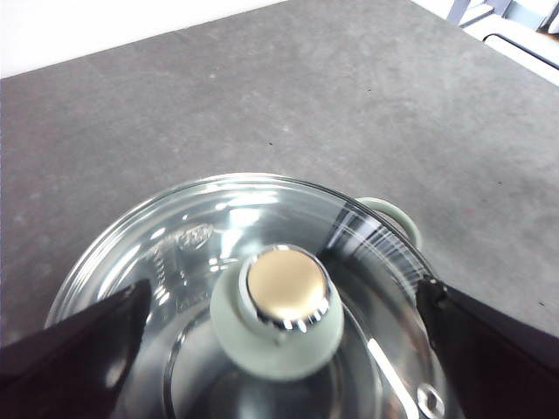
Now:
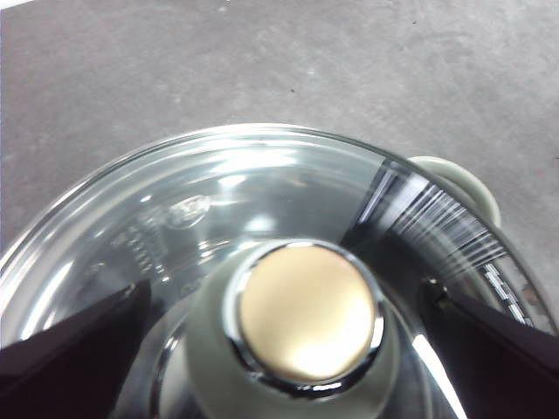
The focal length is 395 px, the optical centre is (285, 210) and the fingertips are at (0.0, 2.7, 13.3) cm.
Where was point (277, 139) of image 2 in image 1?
[263, 184]
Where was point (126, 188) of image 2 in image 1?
[152, 220]
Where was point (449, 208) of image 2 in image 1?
[384, 235]
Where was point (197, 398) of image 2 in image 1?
[220, 341]
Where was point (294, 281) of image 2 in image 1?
[280, 268]
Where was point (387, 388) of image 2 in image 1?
[335, 336]
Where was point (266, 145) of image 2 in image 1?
[255, 188]
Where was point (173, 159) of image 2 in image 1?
[187, 198]
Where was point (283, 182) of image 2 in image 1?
[267, 214]
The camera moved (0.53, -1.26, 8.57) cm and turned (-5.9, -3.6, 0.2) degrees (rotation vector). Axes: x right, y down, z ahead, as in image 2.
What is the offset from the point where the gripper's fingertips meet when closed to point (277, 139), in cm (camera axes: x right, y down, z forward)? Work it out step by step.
In image 1: (263, 184)
Lens distortion: small, but there's too little parallax to triangulate reliably
Depth ≈ 22.7 cm
Right of the camera = (x - centre x) * depth / focal length = (277 - 285) * 22.7 / 395 = -0.5 cm
Down from the camera = (y - centre y) * depth / focal length = (139 - 210) * 22.7 / 395 = -4.1 cm
Offset = (right, down, depth) - fingertips = (-0.5, -4.1, 22.7) - (0.0, 2.7, 13.3) = (-0.5, -6.8, 9.4) cm
Between the fingers? no
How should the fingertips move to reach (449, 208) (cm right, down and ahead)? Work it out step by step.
In image 1: (384, 235)
Lens distortion: small
Corrected for the turn = (384, 235) rotated by (5.9, 3.6, -0.2) degrees = (411, 194)
Shift in x = 411 - 449 = -38 px
Pixels from centre = 411 - 285 = 126 px
Depth = (focal length * move right - pixels from centre * move ahead) / shift = (395 * 0.53 - 126 * 8.57) / (-38) = (209.35 - 1079.82) / (-38) = -870.47 / (-38) = 22.9 cm
Right of the camera = (x - centre x) * depth / focal length = (449 - 285) * 22.9 / 395 = 9.5 cm
Down from the camera = (y - centre y) * depth / focal length = (208 - 210) * 22.9 / 395 = -0.1 cm
Offset = (right, down, depth) - fingertips = (9.5, -0.1, 22.9) - (0.0, 2.7, 13.3) = (9.5, -2.8, 9.6) cm
Between the fingers? no
